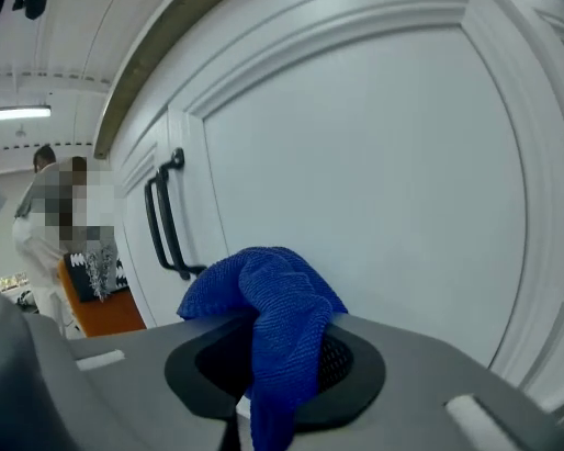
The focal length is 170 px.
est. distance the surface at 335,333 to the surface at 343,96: 0.117 m
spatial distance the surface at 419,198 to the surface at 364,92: 0.059 m
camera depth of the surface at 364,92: 0.065 m
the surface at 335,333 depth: 0.068 m
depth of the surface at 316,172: 0.084 m
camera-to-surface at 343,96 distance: 0.070 m
